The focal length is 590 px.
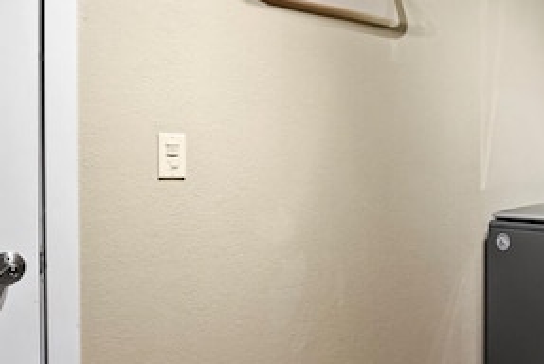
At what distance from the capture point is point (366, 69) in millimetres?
1906

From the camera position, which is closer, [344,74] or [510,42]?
[344,74]

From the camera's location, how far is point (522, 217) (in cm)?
205

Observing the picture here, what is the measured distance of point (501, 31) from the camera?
2229 millimetres

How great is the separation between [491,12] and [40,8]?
1583mm

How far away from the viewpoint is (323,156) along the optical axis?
71.9 inches

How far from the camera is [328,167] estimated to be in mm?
1838

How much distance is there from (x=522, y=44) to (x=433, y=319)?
3.84 ft

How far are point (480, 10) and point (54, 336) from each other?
1.78 metres

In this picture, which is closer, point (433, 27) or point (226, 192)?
point (226, 192)

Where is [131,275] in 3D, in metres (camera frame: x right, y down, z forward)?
(-0.33, 0.23, 1.56)

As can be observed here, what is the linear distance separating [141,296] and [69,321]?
0.56 ft

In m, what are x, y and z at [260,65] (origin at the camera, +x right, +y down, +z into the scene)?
(-0.02, -0.33, 1.71)

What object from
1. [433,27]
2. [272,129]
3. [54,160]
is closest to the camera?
[54,160]

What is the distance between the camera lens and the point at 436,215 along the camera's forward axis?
2077mm

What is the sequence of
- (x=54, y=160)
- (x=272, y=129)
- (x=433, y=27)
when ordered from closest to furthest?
1. (x=54, y=160)
2. (x=272, y=129)
3. (x=433, y=27)

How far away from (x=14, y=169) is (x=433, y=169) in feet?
4.26

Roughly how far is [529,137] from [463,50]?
0.50 meters

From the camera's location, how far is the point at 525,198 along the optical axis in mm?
2314

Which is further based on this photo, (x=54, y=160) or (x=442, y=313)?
(x=442, y=313)

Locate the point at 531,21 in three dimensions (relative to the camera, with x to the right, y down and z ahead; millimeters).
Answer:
(1082, -671, 2318)

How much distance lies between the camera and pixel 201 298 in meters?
1.65

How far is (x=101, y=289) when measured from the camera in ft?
5.01
